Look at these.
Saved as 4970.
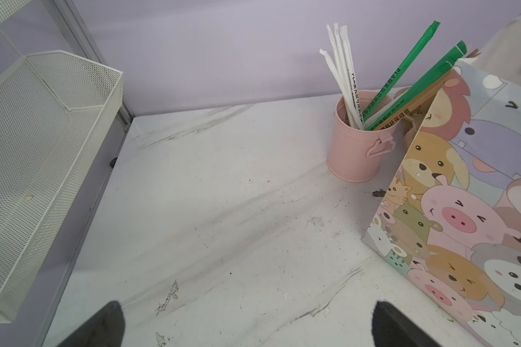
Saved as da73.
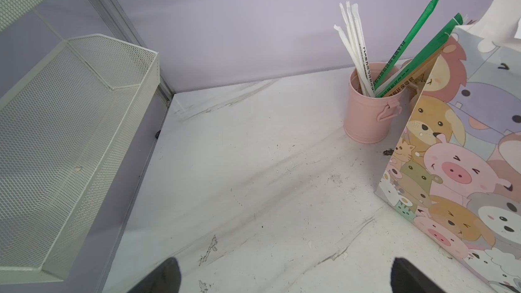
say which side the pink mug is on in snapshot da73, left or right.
Right.

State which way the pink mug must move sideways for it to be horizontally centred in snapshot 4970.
Left.

